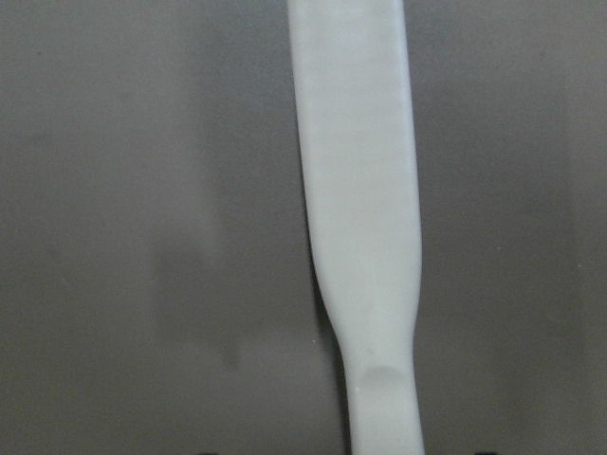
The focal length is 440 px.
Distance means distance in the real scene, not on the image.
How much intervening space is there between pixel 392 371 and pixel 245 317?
0.243 ft

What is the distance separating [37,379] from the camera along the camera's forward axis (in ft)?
0.741

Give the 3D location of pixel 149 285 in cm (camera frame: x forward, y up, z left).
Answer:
(21.9, -3.0, 7.8)

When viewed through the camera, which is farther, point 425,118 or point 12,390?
point 12,390

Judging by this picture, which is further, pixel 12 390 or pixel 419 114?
pixel 12 390

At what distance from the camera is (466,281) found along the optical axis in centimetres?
20.9

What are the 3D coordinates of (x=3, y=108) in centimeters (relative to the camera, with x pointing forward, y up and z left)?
(22.0, 5.9, 15.2)

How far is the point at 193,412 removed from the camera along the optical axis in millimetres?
220

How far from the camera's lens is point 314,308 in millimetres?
214

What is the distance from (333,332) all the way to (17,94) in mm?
197

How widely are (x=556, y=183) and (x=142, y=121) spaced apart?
0.199m

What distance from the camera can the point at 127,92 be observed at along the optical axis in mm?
215

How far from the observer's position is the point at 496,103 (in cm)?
20.4

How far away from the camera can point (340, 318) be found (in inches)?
7.83

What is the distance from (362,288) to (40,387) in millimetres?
174

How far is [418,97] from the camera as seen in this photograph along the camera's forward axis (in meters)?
0.206

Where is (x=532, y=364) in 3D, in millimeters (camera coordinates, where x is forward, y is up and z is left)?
(208, -66, -108)

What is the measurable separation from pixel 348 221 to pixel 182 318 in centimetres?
9.7

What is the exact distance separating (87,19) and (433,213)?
0.635 feet

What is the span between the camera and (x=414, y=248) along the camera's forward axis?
19.9 centimetres

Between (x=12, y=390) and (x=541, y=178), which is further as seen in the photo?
(x=12, y=390)
